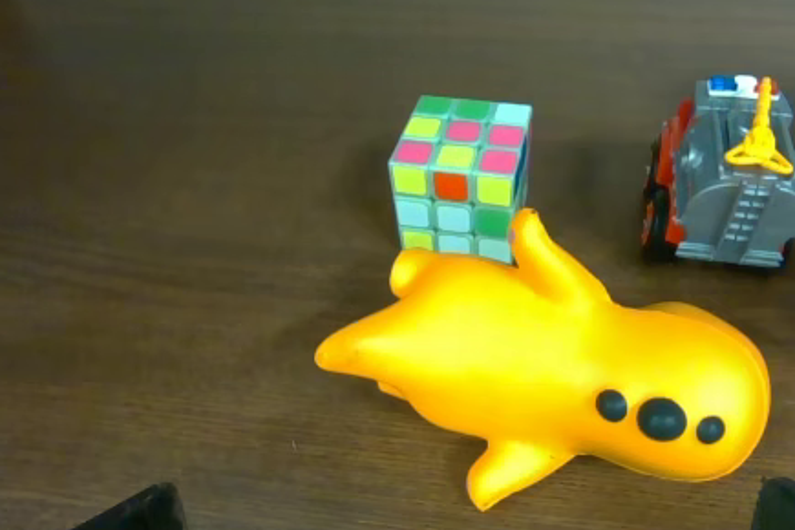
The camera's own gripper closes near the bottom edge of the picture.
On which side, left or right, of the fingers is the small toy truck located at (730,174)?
Right.
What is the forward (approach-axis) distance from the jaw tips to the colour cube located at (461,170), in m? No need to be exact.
Roughly 0.18 metres.
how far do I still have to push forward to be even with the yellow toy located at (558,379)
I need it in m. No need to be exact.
Roughly 0.09 metres.
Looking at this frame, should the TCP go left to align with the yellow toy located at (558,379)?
No.
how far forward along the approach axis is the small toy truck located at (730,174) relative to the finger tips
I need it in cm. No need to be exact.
Roughly 16 centimetres.
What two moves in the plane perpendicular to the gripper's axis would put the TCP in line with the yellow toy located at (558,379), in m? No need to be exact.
0.03 metres to the right / 0.03 metres down.
